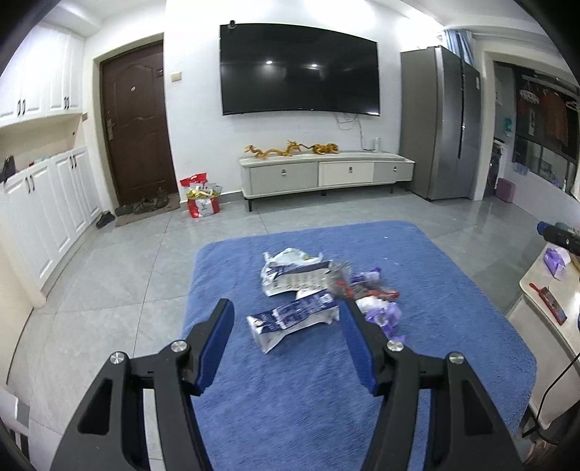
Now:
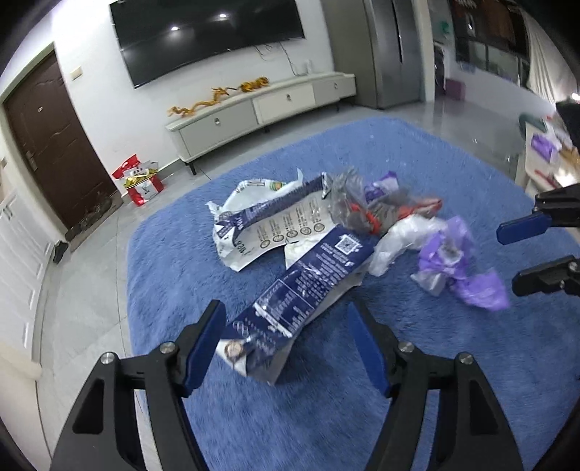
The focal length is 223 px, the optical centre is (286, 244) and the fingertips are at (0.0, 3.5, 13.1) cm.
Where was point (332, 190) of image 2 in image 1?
[332, 270]
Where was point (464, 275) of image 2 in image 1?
[388, 336]
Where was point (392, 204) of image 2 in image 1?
[366, 287]
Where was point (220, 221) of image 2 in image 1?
[270, 266]
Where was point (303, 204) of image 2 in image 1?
[316, 273]
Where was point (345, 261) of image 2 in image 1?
[320, 305]
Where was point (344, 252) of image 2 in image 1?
[322, 301]
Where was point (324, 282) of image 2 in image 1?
[309, 311]
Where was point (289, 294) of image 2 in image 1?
[290, 311]
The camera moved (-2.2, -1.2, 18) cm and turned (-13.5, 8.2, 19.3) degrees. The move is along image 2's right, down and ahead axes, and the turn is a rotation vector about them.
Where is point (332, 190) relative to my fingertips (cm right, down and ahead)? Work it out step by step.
Match in image 1: (332, 270)
Lens distortion: small
Corrected for the turn = (332, 270) rotated by (13.5, -8.2, -19.3) degrees = (297, 207)
Parallax in x = 297 − 332 = -35 px
Pixels from centre = 297 − 286 = 11 px
Depth = (focal length × move right − pixels from centre × move ahead) ÷ parallax = (223 × (-2.2) − 11 × 18) ÷ (-35) = (-490.6 − 198) ÷ (-35) = -688.6 ÷ (-35) = 19.7 cm
Right of the camera ≈ 4.2 cm
Down from the camera ≈ -5.0 cm
From the fingertips = (right, down, depth) − fingertips = (4.2, -5.0, 19.7) − (0.0, 3.5, 13.1) = (4.2, -8.5, 6.6) cm
If I closed now, would that point be between the fingertips? no
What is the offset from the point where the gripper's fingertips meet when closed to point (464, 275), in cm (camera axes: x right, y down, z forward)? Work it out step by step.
Match in image 1: (388, 336)
Lens distortion: too large to triangulate
Depth by eye ≈ 14.7 cm
Right of the camera ≈ 15.5 cm
Down from the camera ≈ 2.7 cm
From the fingertips = (right, down, depth) − fingertips = (15.5, 2.7, 14.7) − (0.0, 3.5, 13.1) = (15.5, -0.8, 1.6) cm
If I closed now, would that point be between the fingertips? no
